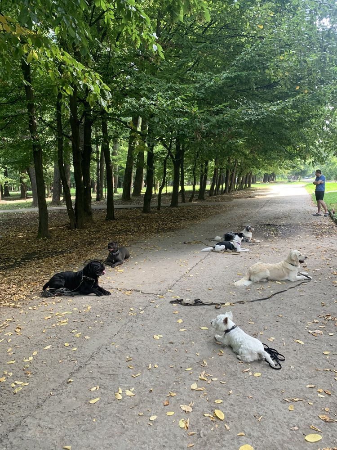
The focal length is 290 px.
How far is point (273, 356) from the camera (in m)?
3.377
